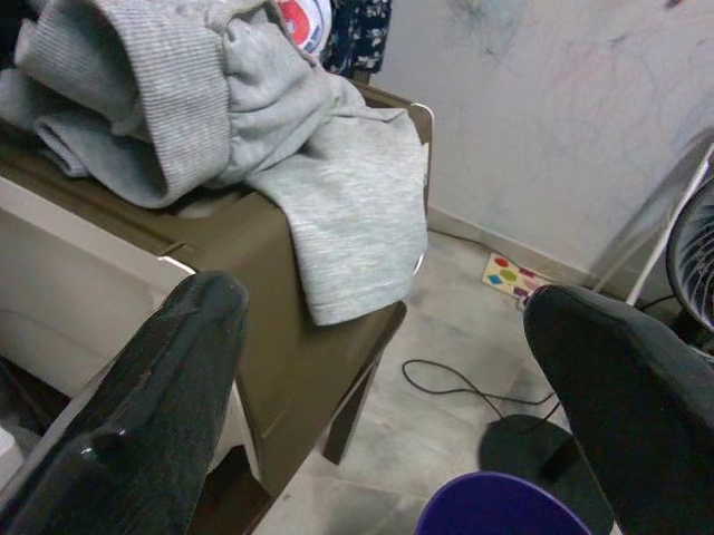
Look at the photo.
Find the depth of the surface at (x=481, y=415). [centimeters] 109.5 cm
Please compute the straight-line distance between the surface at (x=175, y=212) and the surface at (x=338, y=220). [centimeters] 9.6 cm
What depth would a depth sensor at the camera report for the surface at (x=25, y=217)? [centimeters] 23.9 cm
